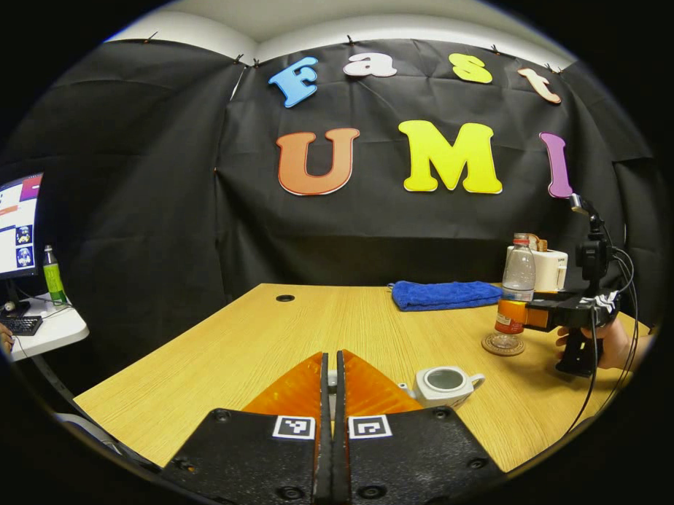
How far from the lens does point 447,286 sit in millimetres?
599

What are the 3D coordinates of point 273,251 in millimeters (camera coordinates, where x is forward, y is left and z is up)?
(800, 225, 3)

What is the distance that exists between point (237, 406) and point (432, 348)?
0.31 metres

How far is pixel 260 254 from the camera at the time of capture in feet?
2.70

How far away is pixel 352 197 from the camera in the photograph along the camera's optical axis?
0.73 m

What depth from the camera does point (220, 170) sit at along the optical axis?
0.77m

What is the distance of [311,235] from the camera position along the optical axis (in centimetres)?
75.5

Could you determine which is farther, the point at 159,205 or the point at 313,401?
the point at 159,205

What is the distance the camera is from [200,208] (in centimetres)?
71.6

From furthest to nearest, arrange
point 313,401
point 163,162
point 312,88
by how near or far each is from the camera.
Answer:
point 312,88, point 163,162, point 313,401

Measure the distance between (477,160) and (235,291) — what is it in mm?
1038

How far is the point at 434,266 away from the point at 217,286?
0.77 m

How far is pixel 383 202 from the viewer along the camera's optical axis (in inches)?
27.76

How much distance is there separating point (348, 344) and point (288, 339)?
10.5 cm

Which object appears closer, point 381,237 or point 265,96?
point 381,237

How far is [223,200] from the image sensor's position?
0.79 m

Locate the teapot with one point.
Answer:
(447, 385)

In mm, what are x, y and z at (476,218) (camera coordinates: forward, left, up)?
(637, -448, 127)
